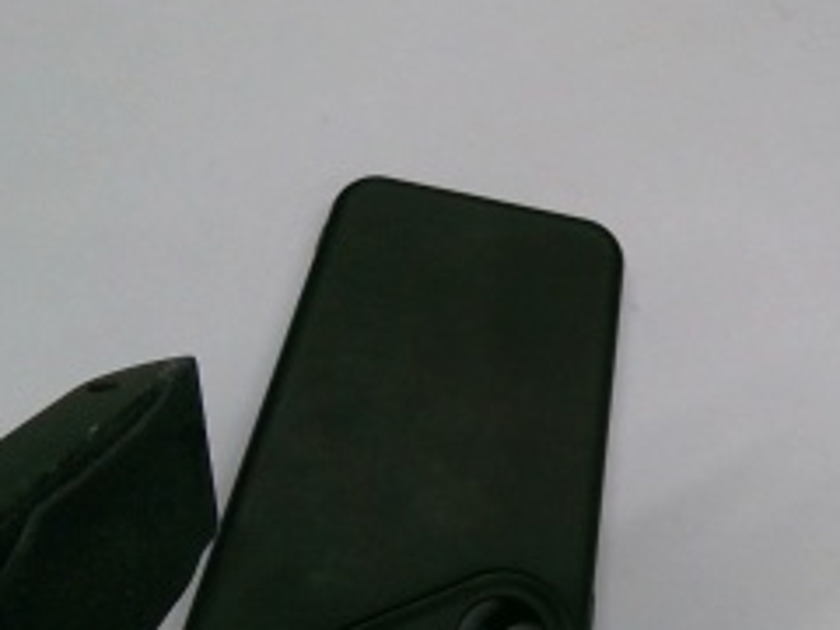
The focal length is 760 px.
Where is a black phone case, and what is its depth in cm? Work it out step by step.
Position in the image: (414, 502)
Endpoints: (235, 489), (598, 525)
Apparent size = √((598 − 235)² + (525 − 489)²) = 365 px
Real size ≈ 7.7 cm
Depth = focal length × real size ÷ apparent size = 760 × 7.7 ÷ 365 = 16.0 cm
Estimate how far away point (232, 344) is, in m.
0.182
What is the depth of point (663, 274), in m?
0.214
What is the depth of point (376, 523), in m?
0.157
